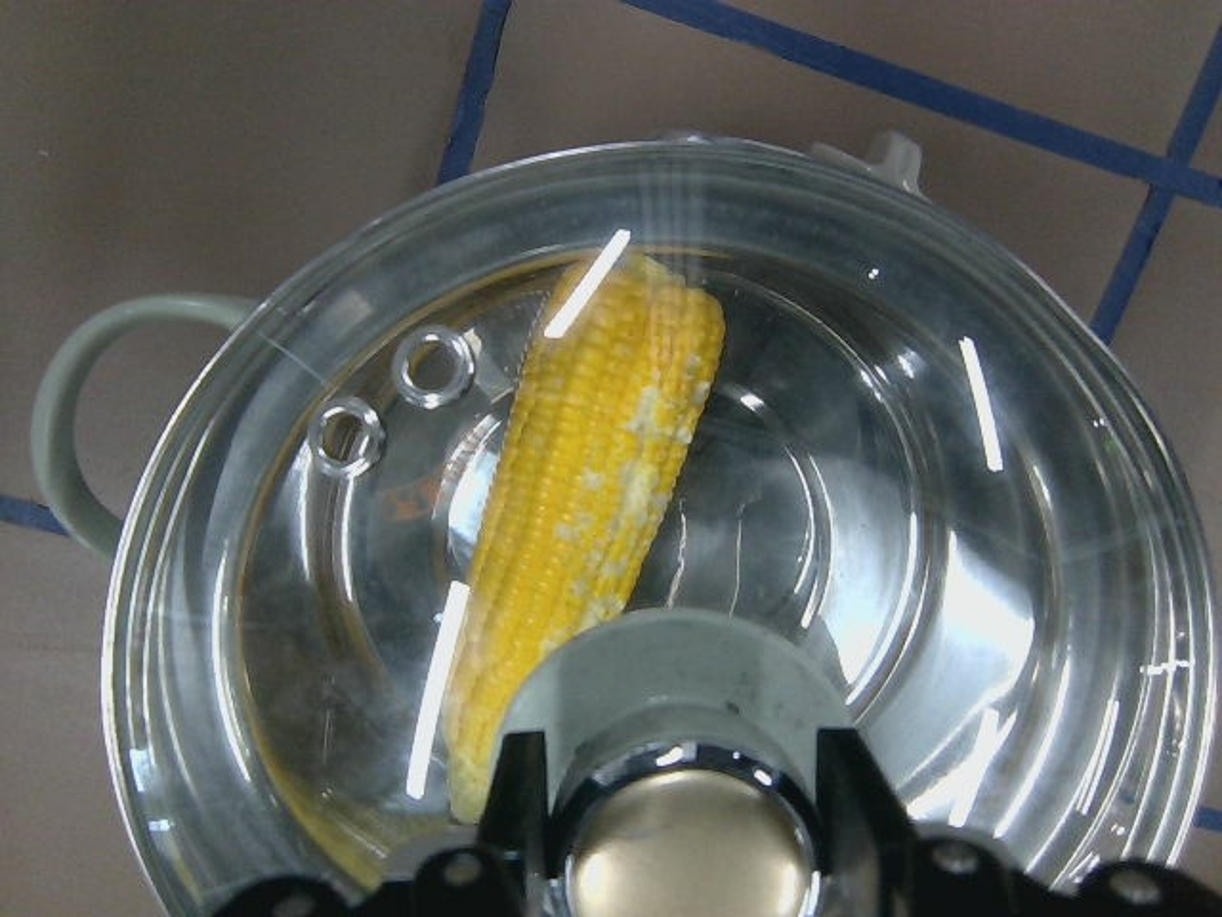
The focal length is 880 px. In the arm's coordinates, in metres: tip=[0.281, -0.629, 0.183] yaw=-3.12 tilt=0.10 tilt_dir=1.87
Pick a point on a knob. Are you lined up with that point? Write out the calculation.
Knob: pixel (678, 864)
Where the gripper would land: (682, 784)
Gap right in the image ≈ -0.002 m
Gap up in the image ≈ 0.001 m
Image right, in the arm's axes = (cos(yaw), sin(yaw)) = (cos(-3.12), sin(-3.12)) = (-1.000, -0.022)
Image up, in the arm's axes = (-sin(yaw), cos(yaw)) = (0.022, -1.000)
Move = gap right · image right + gap up · image up = -0.002 · (-1.000, -0.022) + 0.001 · (0.022, -1.000) = (0.002, -0.001) m
New position = tip + move = (0.281, -0.629) + (0.002, -0.001) = (0.283, -0.630) m
Length of the move = √(0.002² + (-0.001)²) = 0.002 m
Lined up (within 0.02 m)? 0.002 < 0.02, so yes
